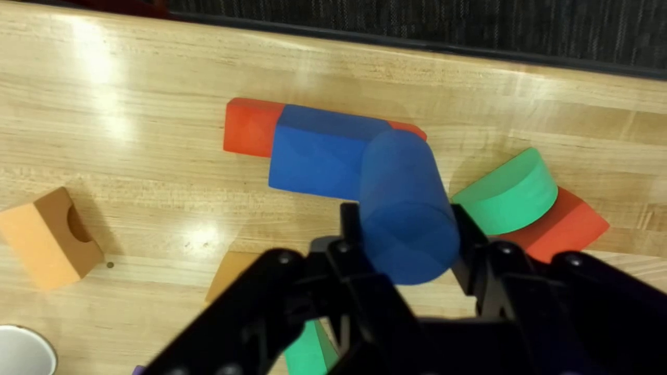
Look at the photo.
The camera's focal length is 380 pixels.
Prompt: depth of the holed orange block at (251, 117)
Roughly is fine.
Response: The camera is 11 in from the holed orange block at (251, 117).

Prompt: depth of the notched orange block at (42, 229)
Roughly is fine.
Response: The camera is 12 in from the notched orange block at (42, 229).

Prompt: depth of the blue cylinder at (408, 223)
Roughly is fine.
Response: The camera is 6 in from the blue cylinder at (408, 223).

